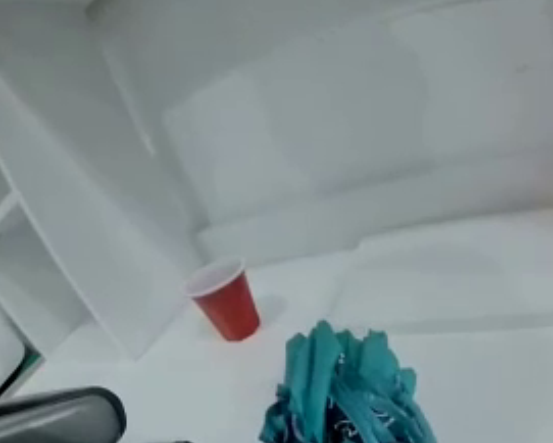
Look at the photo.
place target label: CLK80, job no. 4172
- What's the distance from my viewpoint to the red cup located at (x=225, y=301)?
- 12.5 inches.
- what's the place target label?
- CLK80
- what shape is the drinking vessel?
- tapered cylinder, wider at the rim
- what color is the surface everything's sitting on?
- white
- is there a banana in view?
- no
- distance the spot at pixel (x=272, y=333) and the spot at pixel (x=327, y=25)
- 15.4 inches.
